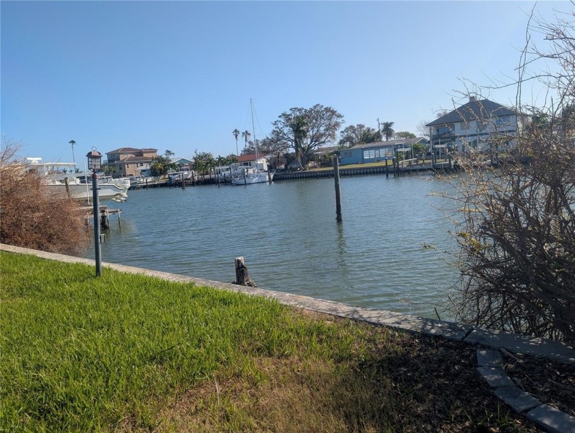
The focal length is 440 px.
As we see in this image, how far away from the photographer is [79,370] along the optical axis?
3678 mm

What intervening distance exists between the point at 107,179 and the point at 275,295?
48.8 meters

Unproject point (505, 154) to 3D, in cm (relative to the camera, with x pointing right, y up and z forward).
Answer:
(223, 63, 453)

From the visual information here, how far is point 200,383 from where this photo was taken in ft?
11.8

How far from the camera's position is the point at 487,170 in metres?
4.85

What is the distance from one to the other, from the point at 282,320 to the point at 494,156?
288 centimetres

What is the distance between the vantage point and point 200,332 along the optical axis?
4.45m

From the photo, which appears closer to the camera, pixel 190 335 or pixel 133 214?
pixel 190 335

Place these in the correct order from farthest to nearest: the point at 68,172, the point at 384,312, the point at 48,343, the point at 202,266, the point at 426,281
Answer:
the point at 68,172 > the point at 202,266 > the point at 426,281 > the point at 384,312 > the point at 48,343

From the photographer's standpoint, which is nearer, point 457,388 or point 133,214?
point 457,388

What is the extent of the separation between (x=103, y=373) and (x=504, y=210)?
3998 mm

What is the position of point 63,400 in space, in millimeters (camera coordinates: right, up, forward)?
(-1665, -1365, 3295)

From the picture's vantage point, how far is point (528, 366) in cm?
352

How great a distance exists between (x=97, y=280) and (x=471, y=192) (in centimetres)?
563

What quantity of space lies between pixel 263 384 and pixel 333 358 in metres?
0.71

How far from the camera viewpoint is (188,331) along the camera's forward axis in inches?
177

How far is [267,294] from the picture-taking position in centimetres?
633

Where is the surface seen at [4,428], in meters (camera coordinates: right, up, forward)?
(-1.92, -1.44, 3.02)

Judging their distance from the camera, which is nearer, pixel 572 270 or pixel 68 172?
pixel 572 270

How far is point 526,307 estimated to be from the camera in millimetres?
4574

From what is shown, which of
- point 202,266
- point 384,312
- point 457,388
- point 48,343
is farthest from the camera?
point 202,266

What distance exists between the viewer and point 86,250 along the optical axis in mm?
17953

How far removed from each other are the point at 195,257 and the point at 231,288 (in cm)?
963
